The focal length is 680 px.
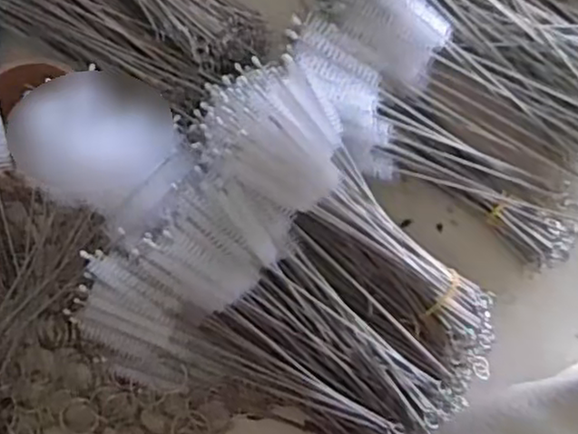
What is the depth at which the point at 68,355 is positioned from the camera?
1.492 ft

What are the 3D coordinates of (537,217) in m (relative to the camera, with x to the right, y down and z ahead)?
(0.155, 0.000, 0.431)

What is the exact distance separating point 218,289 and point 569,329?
23.6cm

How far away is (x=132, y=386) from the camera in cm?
44.0

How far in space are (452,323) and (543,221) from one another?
0.089m

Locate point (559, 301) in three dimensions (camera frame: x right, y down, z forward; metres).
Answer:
(0.174, 0.055, 0.448)

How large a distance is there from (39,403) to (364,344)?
223 millimetres

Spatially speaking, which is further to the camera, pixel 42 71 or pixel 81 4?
pixel 81 4

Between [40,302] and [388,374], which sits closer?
[388,374]

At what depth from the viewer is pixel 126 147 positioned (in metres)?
0.383

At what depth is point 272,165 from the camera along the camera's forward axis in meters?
0.335

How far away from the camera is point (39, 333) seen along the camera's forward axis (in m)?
0.450

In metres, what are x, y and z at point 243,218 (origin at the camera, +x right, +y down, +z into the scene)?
(-0.024, 0.001, 0.355)

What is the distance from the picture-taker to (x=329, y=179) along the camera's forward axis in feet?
1.148

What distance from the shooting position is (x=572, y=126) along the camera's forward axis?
42.8 centimetres

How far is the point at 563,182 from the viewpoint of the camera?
0.436m

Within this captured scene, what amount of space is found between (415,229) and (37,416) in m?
0.283

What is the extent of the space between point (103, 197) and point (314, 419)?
18.6cm

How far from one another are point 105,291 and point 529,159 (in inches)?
10.56

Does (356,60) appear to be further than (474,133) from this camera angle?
No

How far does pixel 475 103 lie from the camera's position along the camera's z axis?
16.23 inches
